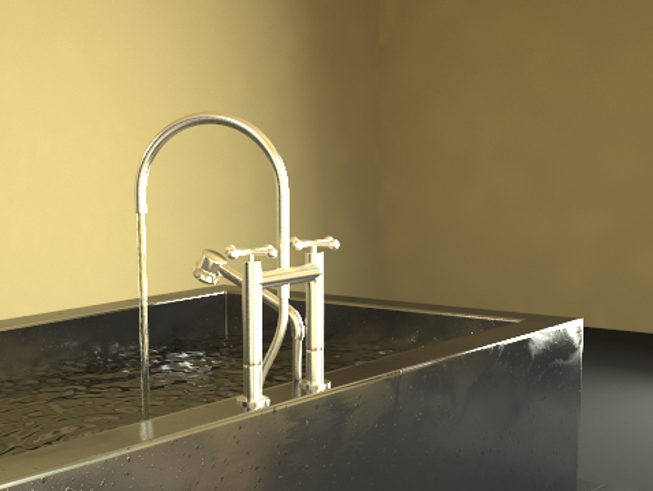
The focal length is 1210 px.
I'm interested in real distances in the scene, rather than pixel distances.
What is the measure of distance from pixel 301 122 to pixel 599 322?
2.10m

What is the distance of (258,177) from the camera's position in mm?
7083

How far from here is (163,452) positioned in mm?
1694

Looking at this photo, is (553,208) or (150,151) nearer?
(150,151)

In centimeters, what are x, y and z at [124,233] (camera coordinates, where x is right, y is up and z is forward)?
(-104, 7, 624)

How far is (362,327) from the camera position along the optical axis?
301 centimetres

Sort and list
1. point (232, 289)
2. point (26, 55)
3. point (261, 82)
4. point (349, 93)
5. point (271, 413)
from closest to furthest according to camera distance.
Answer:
point (271, 413) < point (232, 289) < point (26, 55) < point (261, 82) < point (349, 93)

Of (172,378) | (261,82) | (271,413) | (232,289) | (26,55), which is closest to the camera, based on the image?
(271,413)

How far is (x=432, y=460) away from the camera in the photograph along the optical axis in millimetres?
2286

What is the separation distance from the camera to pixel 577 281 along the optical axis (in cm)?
729

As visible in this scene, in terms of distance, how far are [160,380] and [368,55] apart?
5494mm

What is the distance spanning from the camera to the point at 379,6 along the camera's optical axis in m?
7.96

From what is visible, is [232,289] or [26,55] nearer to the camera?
[232,289]

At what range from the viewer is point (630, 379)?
5.78m

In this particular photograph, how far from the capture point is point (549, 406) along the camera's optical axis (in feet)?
8.74

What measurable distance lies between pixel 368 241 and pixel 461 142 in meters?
0.88

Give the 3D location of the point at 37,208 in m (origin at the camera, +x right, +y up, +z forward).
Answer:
(-1.39, 0.18, 5.76)

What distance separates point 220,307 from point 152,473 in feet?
5.19

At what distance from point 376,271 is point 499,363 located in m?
5.64

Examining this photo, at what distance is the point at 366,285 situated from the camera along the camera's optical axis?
26.3 feet

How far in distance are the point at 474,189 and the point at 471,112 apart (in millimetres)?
465

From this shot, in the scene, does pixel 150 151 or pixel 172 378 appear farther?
pixel 172 378

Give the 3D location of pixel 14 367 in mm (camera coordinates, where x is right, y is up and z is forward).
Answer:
(-708, -274, 2688)
